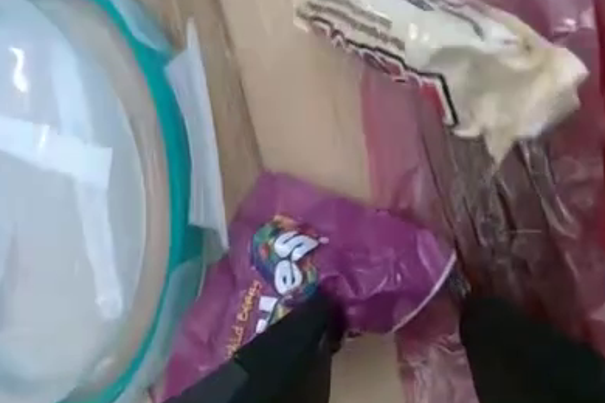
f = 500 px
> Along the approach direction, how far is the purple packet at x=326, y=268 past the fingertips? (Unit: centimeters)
1.5 centimeters
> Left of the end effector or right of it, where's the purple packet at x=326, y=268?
left
